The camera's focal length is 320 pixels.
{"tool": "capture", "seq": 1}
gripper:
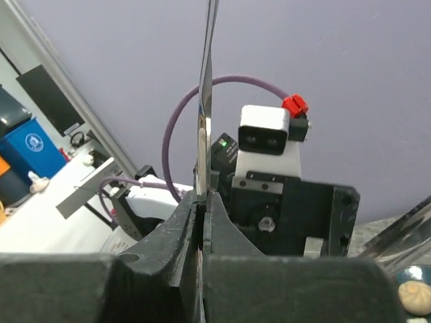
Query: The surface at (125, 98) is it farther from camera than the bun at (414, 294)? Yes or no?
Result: yes
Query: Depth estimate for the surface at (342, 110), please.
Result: around 69.6 cm
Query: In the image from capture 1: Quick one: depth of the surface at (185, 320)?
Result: around 6.9 cm
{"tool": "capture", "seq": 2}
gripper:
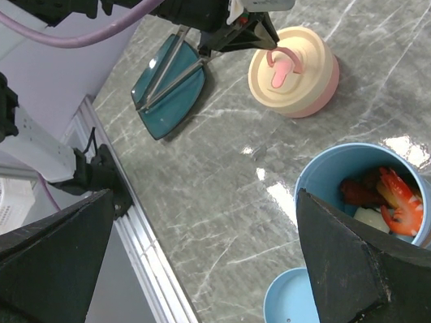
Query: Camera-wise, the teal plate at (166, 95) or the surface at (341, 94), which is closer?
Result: the surface at (341, 94)
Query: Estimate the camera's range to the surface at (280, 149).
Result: around 49.2 cm
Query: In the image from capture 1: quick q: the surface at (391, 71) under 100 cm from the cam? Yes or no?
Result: yes
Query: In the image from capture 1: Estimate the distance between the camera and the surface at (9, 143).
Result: around 236.3 cm
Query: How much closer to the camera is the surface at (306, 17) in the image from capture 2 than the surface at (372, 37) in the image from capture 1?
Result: 11.0 cm
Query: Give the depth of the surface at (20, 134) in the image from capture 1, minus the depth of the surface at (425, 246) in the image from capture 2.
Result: 214.5 cm
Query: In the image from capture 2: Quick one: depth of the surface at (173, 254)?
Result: around 59.8 cm
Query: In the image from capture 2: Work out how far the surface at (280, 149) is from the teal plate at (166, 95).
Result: around 27.8 cm
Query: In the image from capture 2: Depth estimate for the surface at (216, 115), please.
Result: around 58.5 cm
